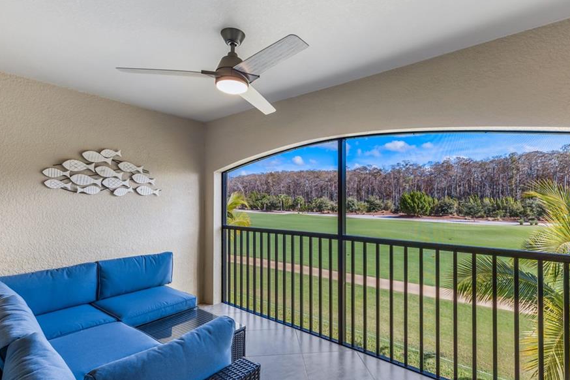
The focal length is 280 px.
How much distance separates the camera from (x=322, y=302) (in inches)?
122

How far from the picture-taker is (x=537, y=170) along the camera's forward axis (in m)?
1.94

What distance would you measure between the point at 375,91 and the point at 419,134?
558mm

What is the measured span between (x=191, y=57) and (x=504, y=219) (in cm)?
278

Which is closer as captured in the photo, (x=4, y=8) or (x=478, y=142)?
(x=4, y=8)

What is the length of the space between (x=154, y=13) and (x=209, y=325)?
6.13 ft

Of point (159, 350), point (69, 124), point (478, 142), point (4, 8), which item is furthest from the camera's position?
point (69, 124)

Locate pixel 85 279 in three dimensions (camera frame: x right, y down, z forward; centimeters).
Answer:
(-190, 86, 272)

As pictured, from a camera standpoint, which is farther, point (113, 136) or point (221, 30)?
point (113, 136)

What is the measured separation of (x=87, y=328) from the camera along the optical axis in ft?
7.26

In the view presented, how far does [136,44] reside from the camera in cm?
215

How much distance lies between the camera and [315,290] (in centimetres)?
322

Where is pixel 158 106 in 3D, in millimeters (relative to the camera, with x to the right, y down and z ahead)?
(-1550, -1017, 3517)

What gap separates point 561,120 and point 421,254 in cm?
133

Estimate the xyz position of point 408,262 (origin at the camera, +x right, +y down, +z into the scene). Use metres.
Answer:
(1.14, 0.67, 2.47)

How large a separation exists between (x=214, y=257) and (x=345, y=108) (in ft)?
8.79

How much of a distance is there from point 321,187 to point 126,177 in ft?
7.56

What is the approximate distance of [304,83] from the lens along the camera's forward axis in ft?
9.09

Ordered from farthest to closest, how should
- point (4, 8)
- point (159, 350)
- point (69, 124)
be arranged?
point (69, 124) → point (4, 8) → point (159, 350)

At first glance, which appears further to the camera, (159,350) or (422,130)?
(422,130)

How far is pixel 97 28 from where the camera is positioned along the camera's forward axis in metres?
1.96

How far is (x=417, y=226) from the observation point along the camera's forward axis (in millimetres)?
2453

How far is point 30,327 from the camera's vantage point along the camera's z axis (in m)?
1.44
